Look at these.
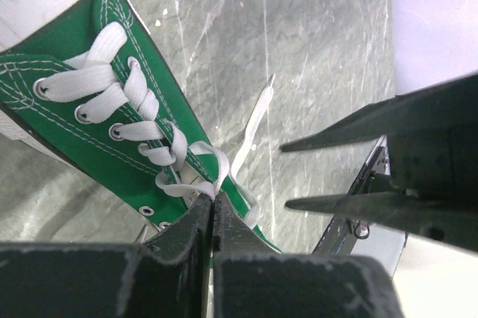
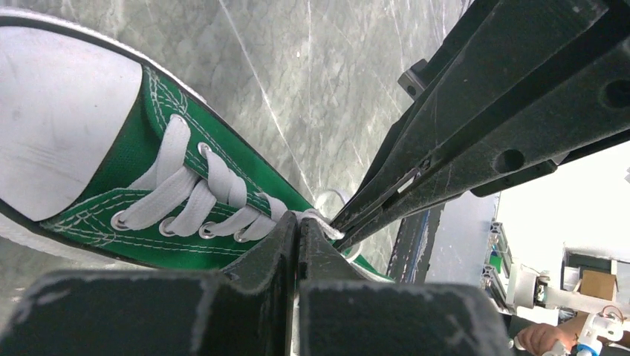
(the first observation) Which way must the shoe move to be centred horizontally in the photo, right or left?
right
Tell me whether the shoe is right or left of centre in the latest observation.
left
